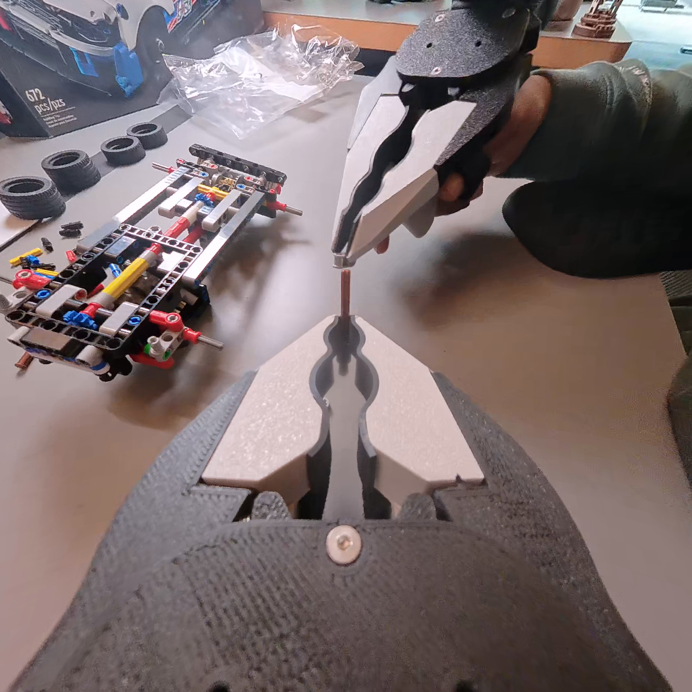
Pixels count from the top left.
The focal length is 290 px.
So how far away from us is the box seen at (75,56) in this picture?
35.7 centimetres.

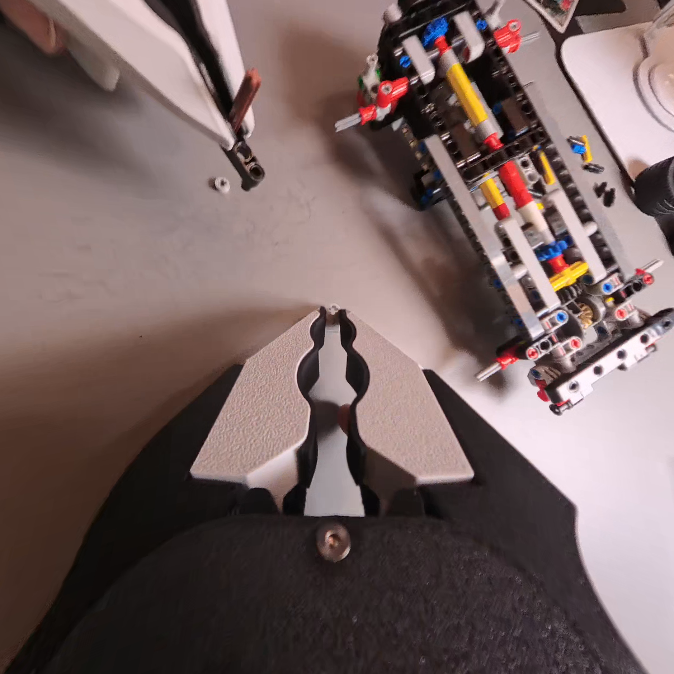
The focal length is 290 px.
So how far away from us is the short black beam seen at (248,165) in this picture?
11.6 centimetres.

